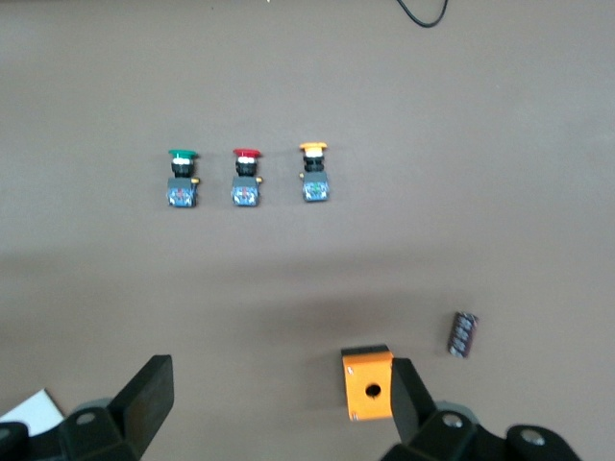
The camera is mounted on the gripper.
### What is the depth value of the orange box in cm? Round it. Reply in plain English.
Maybe 51 centimetres.

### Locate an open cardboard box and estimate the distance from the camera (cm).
I'd need a view that shows the open cardboard box, and this one doesn't.

